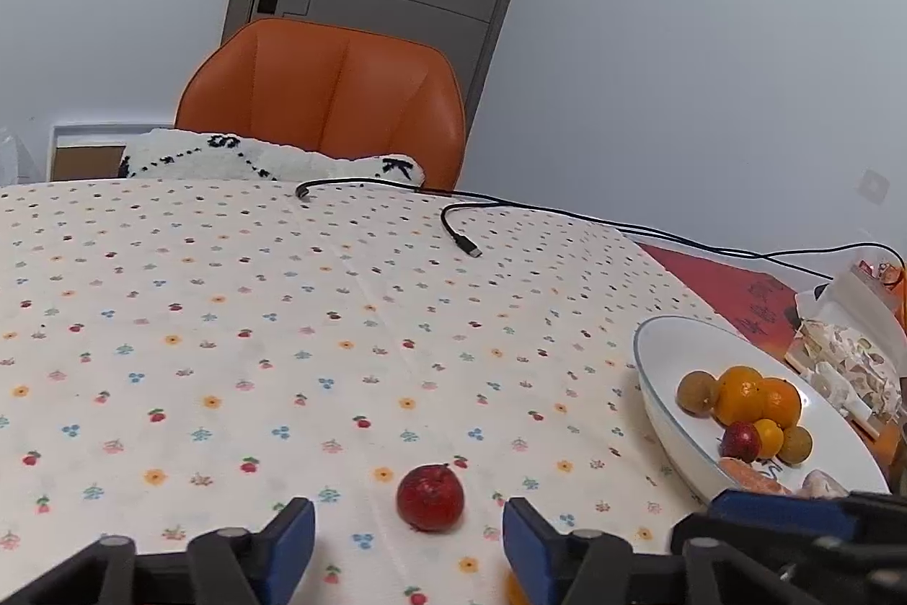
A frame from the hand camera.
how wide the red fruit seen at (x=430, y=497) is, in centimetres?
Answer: It's about 2.4 centimetres across.
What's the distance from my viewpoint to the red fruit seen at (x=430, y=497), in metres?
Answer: The depth is 0.189 metres.
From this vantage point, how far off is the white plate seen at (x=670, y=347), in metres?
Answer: I'd say 0.320 metres.
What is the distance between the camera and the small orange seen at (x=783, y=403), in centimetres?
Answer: I'd estimate 29.4 centimetres.
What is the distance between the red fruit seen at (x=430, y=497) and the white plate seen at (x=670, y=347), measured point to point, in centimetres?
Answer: It's about 21.7 centimetres.
